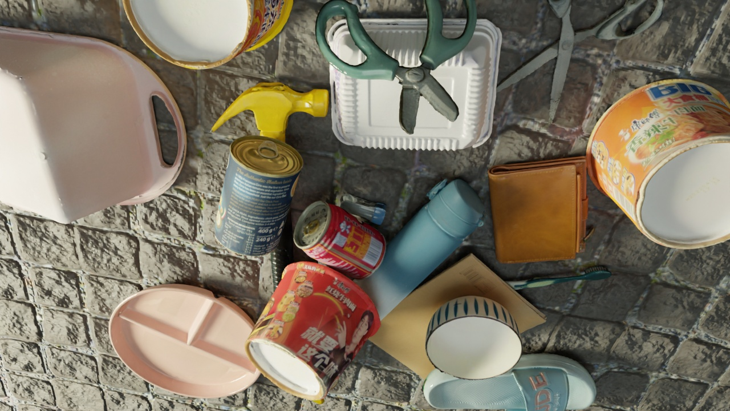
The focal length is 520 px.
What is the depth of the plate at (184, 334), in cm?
77.6
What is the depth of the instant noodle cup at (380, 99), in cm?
52.7
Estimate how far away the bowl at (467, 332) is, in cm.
65.9
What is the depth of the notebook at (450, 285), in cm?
71.3
